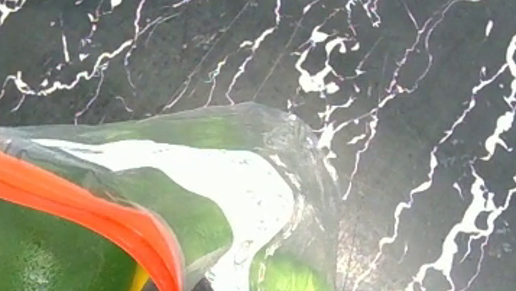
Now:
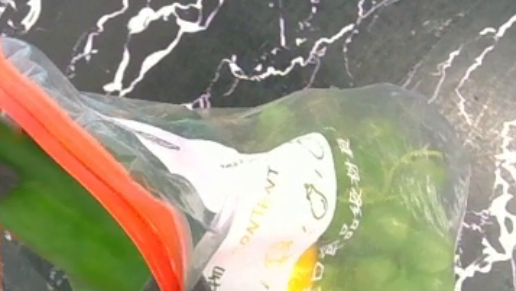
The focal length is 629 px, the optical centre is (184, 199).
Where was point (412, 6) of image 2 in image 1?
[182, 23]
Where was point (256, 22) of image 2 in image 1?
[39, 40]
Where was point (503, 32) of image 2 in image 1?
[258, 44]
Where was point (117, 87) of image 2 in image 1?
out of view
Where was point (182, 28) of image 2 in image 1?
out of view
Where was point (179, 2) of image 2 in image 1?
out of view
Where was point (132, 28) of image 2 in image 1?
out of view
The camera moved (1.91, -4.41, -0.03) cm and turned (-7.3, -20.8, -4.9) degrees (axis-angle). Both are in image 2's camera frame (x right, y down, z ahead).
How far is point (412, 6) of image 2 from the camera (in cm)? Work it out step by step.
Same point in image 1: (182, 23)
Lens distortion: small
Without the rotation = (182, 23) rotated by (7.3, 20.8, 4.9) degrees = (448, -74)
Parallax in y = -74 − 6 = -80 px
Pixels from centre = -74 − 199 = -273 px
Depth = (focal length × move down − pixels from centre × move ahead) ÷ parallax = (629 × (-4.41) − (-273) × (-0.03)) ÷ (-80) = (-2773.89 − 8.19) ÷ (-80) = -2782.08 ÷ (-80) = 34.8 cm
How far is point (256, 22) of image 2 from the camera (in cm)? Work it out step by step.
Same point in image 1: (39, 40)
Lens distortion: small
Without the rotation = (39, 40) rotated by (7.3, 20.8, 4.9) degrees = (287, -49)
Parallax in y = -49 − 22 = -71 px
Pixels from centre = -49 − 199 = -248 px
Depth = (focal length × move down − pixels from centre × move ahead) ÷ parallax = (629 × (-4.41) − (-248) × (-0.03)) ÷ (-71) = (-2773.89 − 7.44) ÷ (-71) = -2781.33 ÷ (-71) = 39.2 cm
